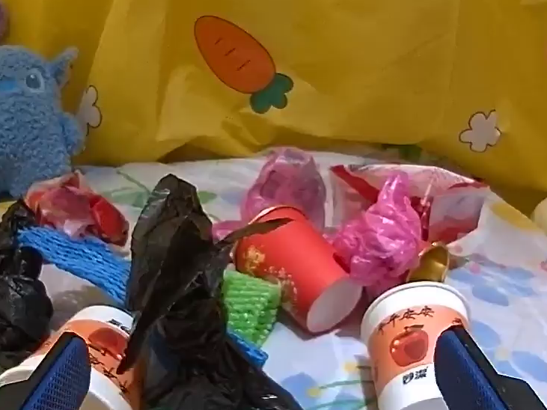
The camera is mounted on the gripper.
Q: If a box is put right beside the apple cup at (403, 325) on its left-hand side in the picture, is it horizontally closer to the red paper cup at (320, 295) than the apple cup at (403, 325) is?
a) no
b) yes
A: b
Q: Once the image is turned upside down by a half-turn rotation, is the apple cup at (403, 325) on the left or right of the red paper cup at (320, 295)?
a) right
b) left
A: b
